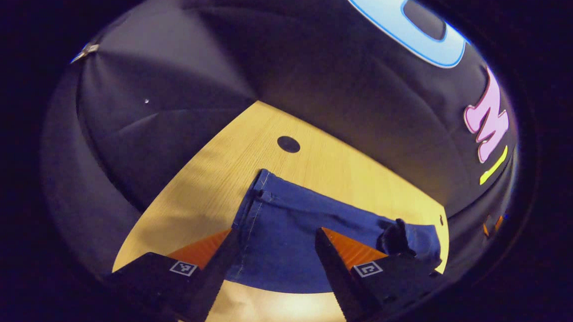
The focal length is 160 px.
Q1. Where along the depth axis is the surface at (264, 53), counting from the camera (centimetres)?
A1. Looks like 24.6 cm.

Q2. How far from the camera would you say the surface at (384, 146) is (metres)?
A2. I'd say 0.366 m.

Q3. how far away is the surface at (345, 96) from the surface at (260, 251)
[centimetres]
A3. About 34.4 cm, straight-line.

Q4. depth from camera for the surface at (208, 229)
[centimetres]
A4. Depth: 17.6 cm.

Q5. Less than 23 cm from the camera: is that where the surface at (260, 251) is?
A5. Yes

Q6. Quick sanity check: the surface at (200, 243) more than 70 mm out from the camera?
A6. Yes

